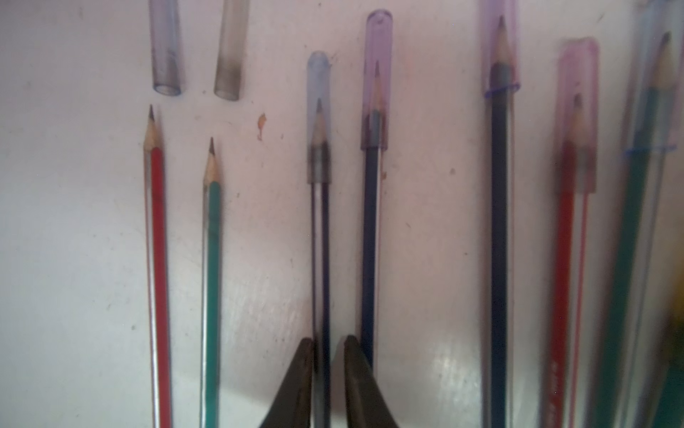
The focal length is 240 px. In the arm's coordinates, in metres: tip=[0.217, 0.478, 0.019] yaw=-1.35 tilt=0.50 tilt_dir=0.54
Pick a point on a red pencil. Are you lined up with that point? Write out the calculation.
Red pencil: pixel (160, 350)
Where the gripper would land: (334, 343)
Offset right in the image ~ -0.083 m
Offset up in the image ~ -0.010 m
Image right, in the arm's axes = (cos(yaw), sin(yaw)) = (cos(-1.35), sin(-1.35)) = (0.219, -0.976)
Image up, in the arm's axes = (-sin(yaw), cos(yaw)) = (0.976, 0.219)
Move = offset right * image right + offset up * image up = -0.083 * (0.219, -0.976) + (-0.010) * (0.976, 0.219) = (-0.028, 0.079) m
New position = tip + move = (0.217, 0.478) + (-0.028, 0.079) = (0.189, 0.557) m
Distance to move = sqrt((-0.028)**2 + 0.079**2) = 0.084 m
Lined up (within 0.02 m)? 0.084 >= 0.02, so no
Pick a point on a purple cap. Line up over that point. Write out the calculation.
Purple cap: pixel (378, 24)
Where the gripper would land: (334, 343)
Offset right in the image ~ 0.018 m
Offset up in the image ~ 0.118 m
Image right, in the arm's axes = (cos(yaw), sin(yaw)) = (cos(-1.35), sin(-1.35)) = (0.219, -0.976)
Image up, in the arm's axes = (-sin(yaw), cos(yaw)) = (0.976, 0.219)
Move = offset right * image right + offset up * image up = 0.018 * (0.219, -0.976) + 0.118 * (0.976, 0.219) = (0.119, 0.008) m
New position = tip + move = (0.217, 0.478) + (0.119, 0.008) = (0.336, 0.486) m
Distance to move = sqrt(0.119**2 + 0.008**2) = 0.119 m
Lined up to begin with (within 0.02 m)? 0.119 >= 0.02, so no
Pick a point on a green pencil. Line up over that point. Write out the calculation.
Green pencil: pixel (212, 188)
Where the gripper would land: (334, 343)
Offset right in the image ~ -0.054 m
Offset up in the image ~ 0.060 m
Image right, in the arm's axes = (cos(yaw), sin(yaw)) = (cos(-1.35), sin(-1.35)) = (0.219, -0.976)
Image up, in the arm's axes = (-sin(yaw), cos(yaw)) = (0.976, 0.219)
Move = offset right * image right + offset up * image up = -0.054 * (0.219, -0.976) + 0.060 * (0.976, 0.219) = (0.047, 0.066) m
New position = tip + move = (0.217, 0.478) + (0.047, 0.066) = (0.264, 0.544) m
Distance to move = sqrt(0.047**2 + 0.066**2) = 0.081 m
Lined up to begin with (within 0.02 m)? 0.081 >= 0.02, so no
